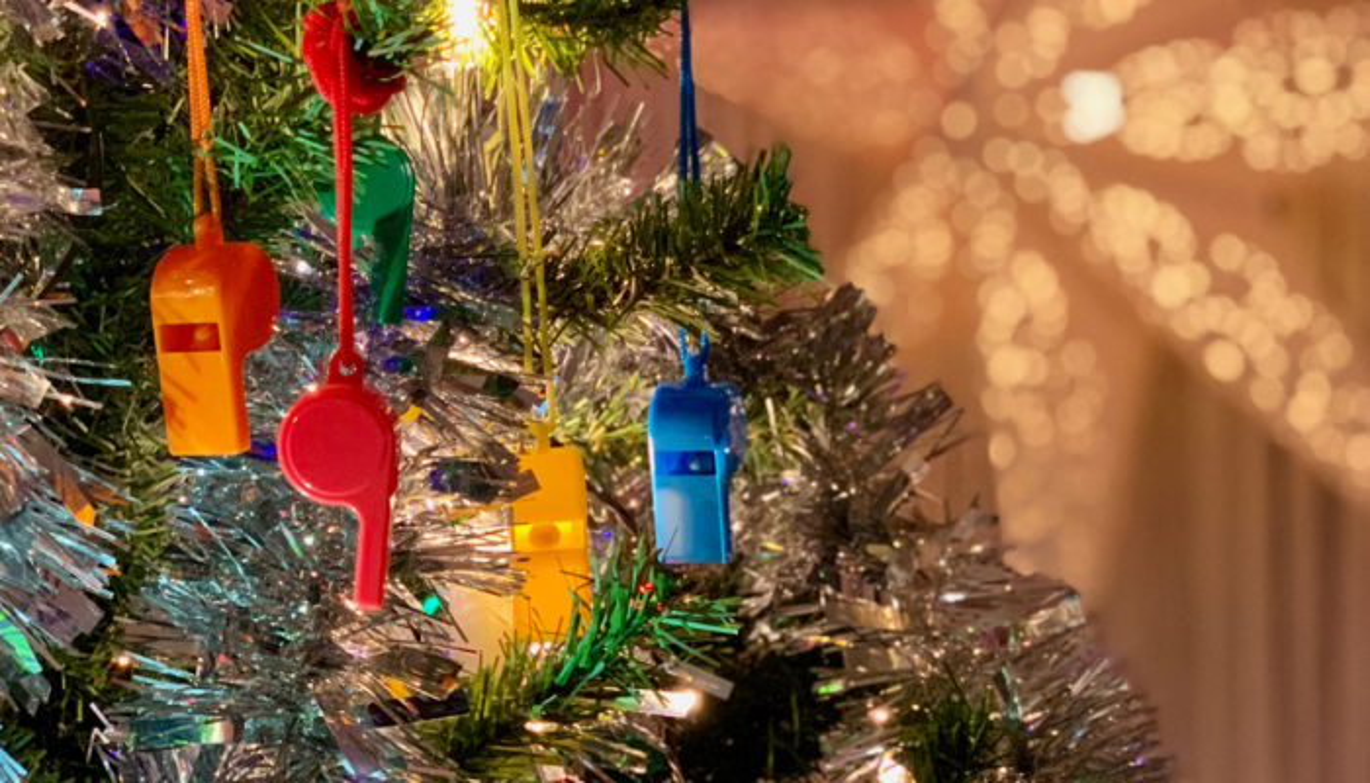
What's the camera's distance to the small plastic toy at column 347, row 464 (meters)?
0.40 meters from the camera.
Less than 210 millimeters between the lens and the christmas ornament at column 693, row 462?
No.
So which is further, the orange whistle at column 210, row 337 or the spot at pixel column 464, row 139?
The spot at pixel column 464, row 139 is further.
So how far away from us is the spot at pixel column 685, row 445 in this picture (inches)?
It's 20 inches away.
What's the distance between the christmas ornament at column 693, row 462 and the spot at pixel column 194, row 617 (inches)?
Estimated: 5 inches.
